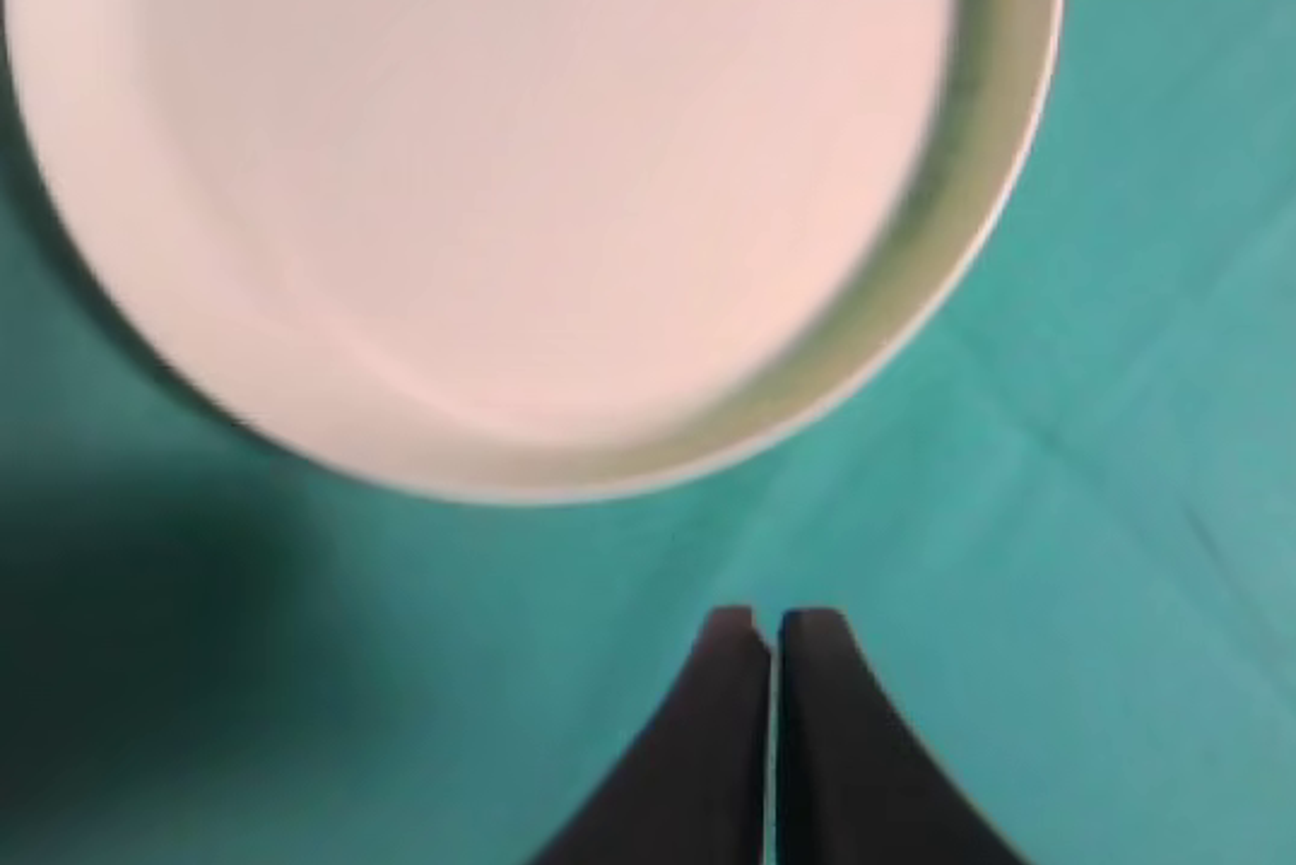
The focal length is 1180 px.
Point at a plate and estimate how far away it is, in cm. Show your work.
Location: (519, 121)
Edge pixels: (34, 153), (1024, 153)
Span in pixels = 1024 - 34 = 990 px
True span ≈ 18.2 cm
Depth = focal length · true span / span in pixels = 1180 · 18.2 / 990 = 21.7 cm
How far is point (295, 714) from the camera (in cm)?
23.1
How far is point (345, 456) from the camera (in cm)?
21.2
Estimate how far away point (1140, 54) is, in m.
0.247
